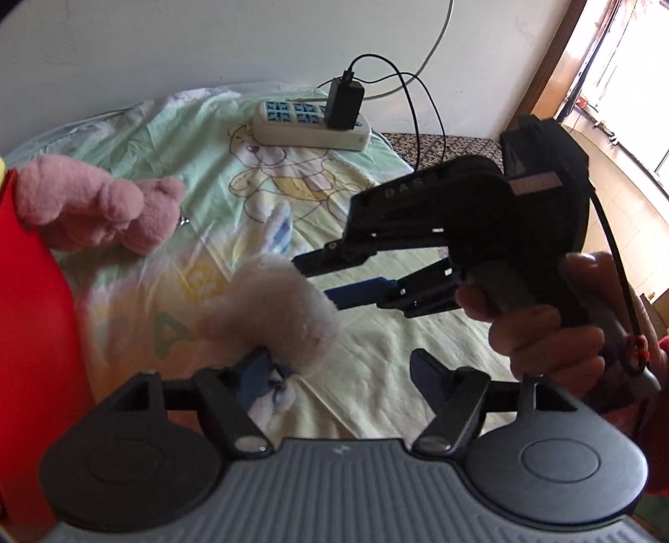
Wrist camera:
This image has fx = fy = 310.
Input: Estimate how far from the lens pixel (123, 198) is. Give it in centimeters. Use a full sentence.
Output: Pixel (123, 198) sits 16.6cm from the camera.
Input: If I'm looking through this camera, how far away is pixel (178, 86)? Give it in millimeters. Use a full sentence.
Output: Looking through the camera, pixel (178, 86) is about 419mm away.
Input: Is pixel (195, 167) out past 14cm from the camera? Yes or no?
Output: yes
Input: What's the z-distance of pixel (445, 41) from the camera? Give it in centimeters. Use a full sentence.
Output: From the lens, pixel (445, 41) is about 61.9cm away.
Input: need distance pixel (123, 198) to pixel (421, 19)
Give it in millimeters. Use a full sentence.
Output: The direct distance between pixel (123, 198) and pixel (421, 19) works out to 751mm.
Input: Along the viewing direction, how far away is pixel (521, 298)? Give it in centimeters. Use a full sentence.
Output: Along the camera's viewing axis, pixel (521, 298) is 14.5cm out.
